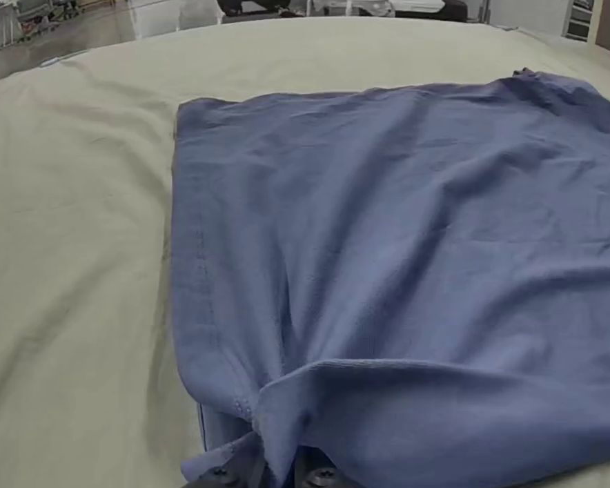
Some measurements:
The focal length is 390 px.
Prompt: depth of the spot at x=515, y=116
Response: 42.1 cm

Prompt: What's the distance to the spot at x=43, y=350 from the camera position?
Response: 20.0 cm

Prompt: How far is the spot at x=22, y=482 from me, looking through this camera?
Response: 13.9 cm

